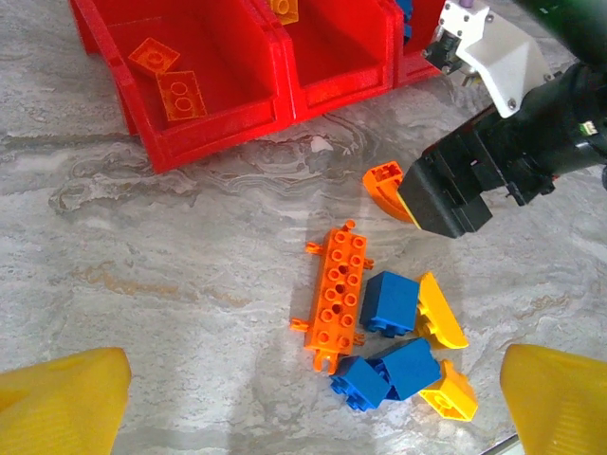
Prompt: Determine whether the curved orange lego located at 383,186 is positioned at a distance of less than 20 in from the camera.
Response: Yes.

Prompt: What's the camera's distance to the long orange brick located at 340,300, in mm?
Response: Approximately 283 mm.

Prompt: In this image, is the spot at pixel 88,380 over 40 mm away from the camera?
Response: Yes.

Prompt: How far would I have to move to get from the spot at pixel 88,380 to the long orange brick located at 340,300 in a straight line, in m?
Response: Approximately 0.218 m.

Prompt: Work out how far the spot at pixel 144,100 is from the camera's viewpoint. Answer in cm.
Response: Approximately 31.3 cm.

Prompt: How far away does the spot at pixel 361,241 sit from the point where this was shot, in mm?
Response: Approximately 303 mm.

